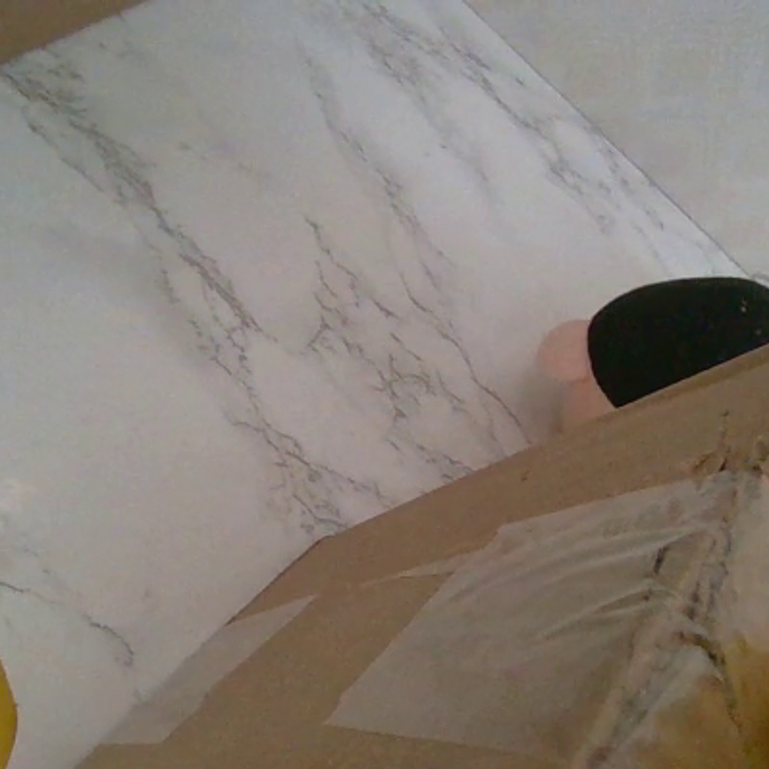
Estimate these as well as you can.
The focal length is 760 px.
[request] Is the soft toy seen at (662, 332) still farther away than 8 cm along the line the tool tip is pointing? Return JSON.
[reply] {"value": true}
